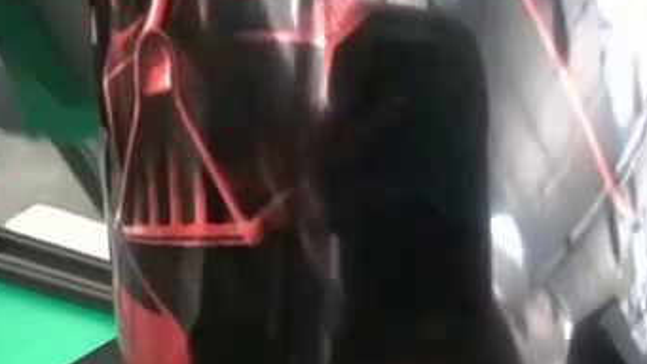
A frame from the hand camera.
Input: So how far is the spot at (444, 16) from the spot at (408, 296)?
A. 1 cm B. 11 cm C. 6 cm D. 3 cm
Output: D
Input: So how far is the spot at (579, 292) from the spot at (283, 55)?
A. 2 cm B. 1 cm C. 4 cm
Output: C
Input: So how far is the spot at (258, 33) from the spot at (532, 247)?
A. 3 cm B. 2 cm
Output: A
Input: Need depth of the spot at (579, 292) from the camera.
A. 6 cm B. 2 cm C. 3 cm D. 12 cm
Output: A
